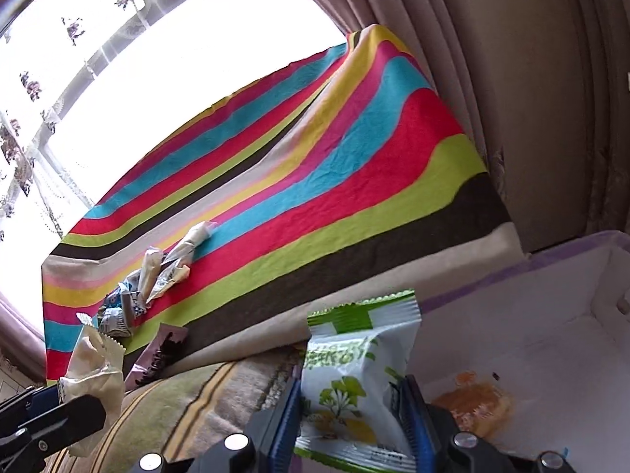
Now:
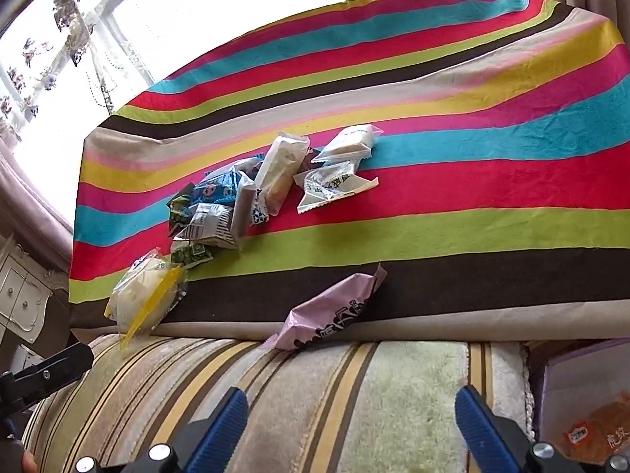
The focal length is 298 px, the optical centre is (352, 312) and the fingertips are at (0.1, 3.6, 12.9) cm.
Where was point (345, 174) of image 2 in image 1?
[173, 268]
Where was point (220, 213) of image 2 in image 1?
[117, 313]
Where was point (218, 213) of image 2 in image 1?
[116, 313]
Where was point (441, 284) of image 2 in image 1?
[214, 327]
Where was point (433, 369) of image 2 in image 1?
[187, 381]
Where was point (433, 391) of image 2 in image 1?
[178, 393]
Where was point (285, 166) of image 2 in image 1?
[150, 272]
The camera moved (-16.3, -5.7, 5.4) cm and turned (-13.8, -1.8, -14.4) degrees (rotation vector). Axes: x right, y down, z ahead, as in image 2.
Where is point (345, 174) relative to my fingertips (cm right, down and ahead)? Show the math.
In image 1: (173, 268)
Lens distortion: too large to triangulate
Depth: about 22.2 cm
Right of the camera: about -0.5 cm
Down from the camera: about -11.1 cm
From the fingertips = (right, down, depth) - fingertips = (-0.5, -11.1, 22.2) - (0.1, 3.6, 12.9) = (-0.6, -14.7, 9.3) cm
Between the fingers? no
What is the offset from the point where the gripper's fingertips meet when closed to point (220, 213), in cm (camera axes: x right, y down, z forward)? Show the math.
In image 1: (117, 313)
Lens distortion: too large to triangulate
Depth: about 24.3 cm
Right of the camera: about -12.1 cm
Down from the camera: about -9.1 cm
From the fingertips = (right, down, depth) - fingertips = (-12.1, -9.1, 24.3) - (0.1, 3.6, 12.9) = (-12.2, -12.7, 11.4) cm
Between the fingers? no
